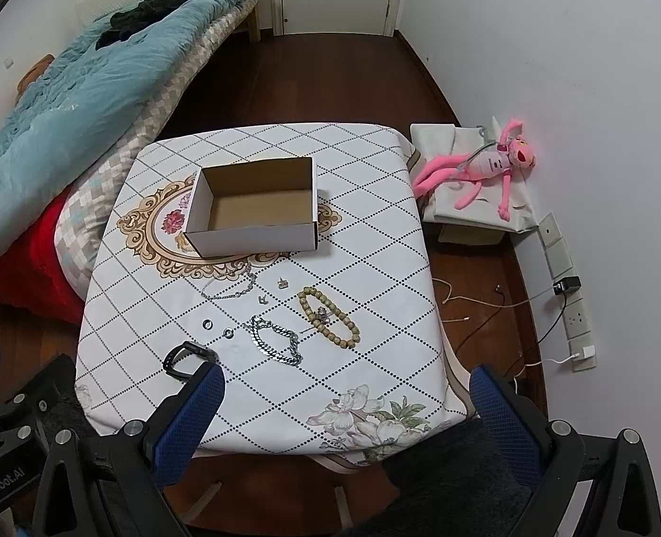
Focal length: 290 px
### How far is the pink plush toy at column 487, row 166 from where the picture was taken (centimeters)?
76

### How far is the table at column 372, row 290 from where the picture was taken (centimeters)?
39

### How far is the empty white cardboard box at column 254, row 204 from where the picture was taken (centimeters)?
45

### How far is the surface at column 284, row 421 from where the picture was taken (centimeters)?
32

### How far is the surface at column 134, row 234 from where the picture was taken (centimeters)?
43

